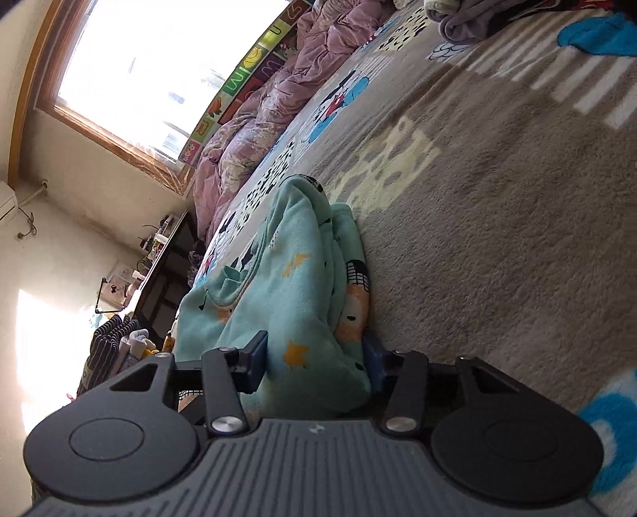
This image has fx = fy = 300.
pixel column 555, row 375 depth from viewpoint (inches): 2.7
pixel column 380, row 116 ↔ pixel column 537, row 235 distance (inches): 10.5
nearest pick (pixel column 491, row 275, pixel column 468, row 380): pixel column 468, row 380
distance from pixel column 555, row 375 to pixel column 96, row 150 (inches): 92.2
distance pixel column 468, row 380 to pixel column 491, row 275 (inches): 2.4
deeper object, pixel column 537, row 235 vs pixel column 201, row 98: pixel column 201, row 98
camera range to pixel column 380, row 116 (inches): 12.1
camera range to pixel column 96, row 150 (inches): 60.7
